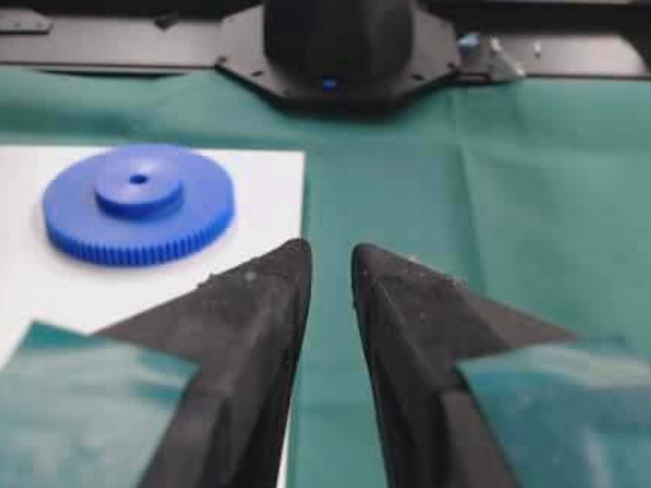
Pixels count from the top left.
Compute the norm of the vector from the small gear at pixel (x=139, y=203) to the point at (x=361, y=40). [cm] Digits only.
23.6
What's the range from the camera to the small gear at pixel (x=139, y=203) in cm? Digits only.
55.4
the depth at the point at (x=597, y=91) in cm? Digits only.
72.2
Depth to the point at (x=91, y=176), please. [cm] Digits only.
59.3
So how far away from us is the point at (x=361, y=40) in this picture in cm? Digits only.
70.2
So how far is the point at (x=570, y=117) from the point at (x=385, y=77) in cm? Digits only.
13.8
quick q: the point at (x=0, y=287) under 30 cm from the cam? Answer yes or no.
no
